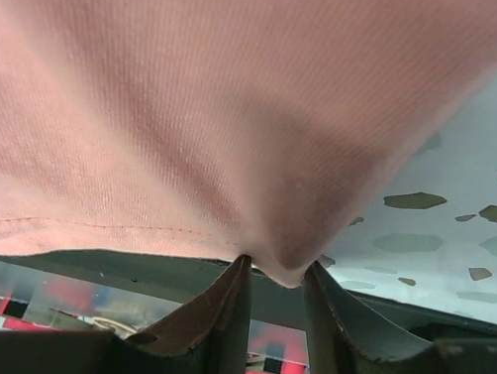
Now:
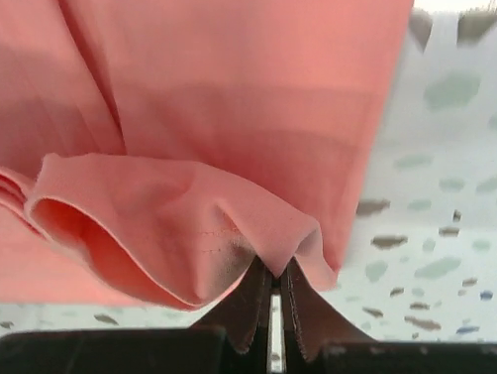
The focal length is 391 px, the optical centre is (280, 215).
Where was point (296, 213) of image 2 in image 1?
moved
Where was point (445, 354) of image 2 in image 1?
on the gripper
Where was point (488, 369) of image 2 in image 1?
on the gripper
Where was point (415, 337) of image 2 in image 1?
on the gripper
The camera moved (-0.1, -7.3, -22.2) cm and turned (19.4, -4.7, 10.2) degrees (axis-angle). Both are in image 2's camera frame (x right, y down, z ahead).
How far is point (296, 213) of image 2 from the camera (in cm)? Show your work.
Match in image 1: it moved, so can't triangulate
Estimated depth ≈ 13.7 cm
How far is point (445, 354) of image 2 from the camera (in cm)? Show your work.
Match in image 1: it moves with the camera, so can't triangulate
Estimated depth ≈ 3.3 cm
